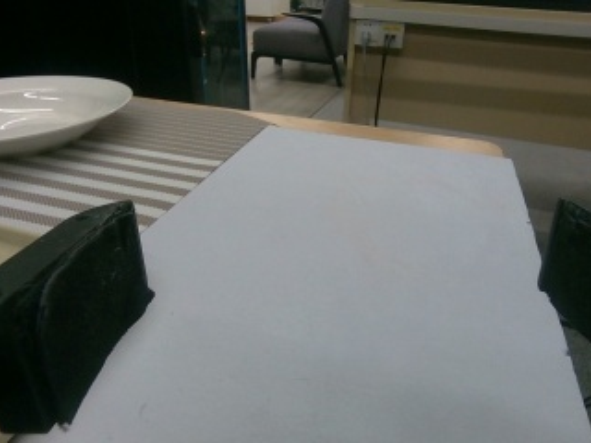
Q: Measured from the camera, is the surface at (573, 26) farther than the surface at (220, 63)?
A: No
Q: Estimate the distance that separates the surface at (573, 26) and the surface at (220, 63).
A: Around 135.9 cm
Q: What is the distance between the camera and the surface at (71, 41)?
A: Around 130.8 cm
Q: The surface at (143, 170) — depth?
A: Around 36.0 cm
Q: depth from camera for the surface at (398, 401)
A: Around 17.2 cm
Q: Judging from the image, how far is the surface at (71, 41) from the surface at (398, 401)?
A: Around 151.7 cm
